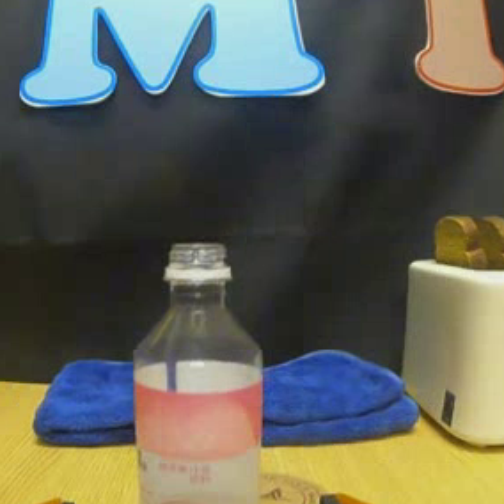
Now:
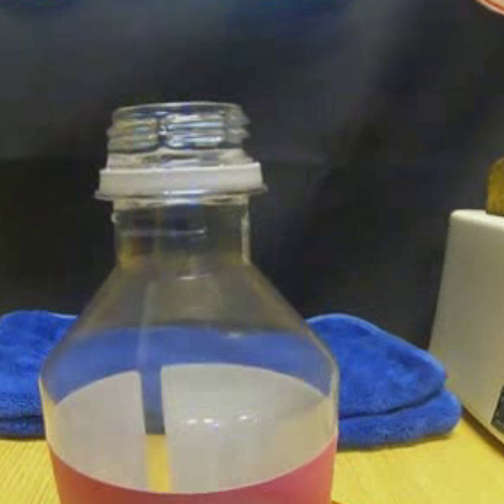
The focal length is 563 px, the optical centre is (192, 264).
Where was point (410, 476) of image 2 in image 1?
[381, 462]
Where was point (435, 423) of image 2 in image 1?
[398, 420]
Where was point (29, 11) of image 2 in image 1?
[70, 122]
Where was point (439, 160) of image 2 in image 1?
[401, 223]
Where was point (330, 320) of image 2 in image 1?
[321, 354]
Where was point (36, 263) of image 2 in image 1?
[89, 325]
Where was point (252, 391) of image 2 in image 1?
[236, 359]
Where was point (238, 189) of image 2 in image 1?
[225, 278]
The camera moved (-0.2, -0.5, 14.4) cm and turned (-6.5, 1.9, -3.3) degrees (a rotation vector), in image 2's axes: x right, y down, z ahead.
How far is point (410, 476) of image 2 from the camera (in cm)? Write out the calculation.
In image 1: (381, 462)
Lens distortion: too large to triangulate
Estimated depth ≈ 29.6 cm
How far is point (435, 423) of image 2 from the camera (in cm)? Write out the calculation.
In image 1: (398, 420)
Lens distortion: too large to triangulate
Estimated depth ≈ 33.7 cm
